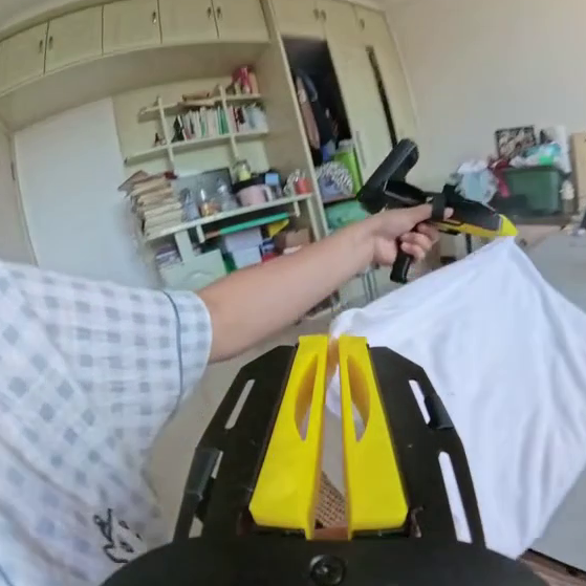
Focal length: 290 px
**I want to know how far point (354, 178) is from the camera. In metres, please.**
The depth is 2.29 m.

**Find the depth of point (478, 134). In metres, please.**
It's 1.98 m away.

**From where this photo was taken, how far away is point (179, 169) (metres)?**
About 2.23 m.

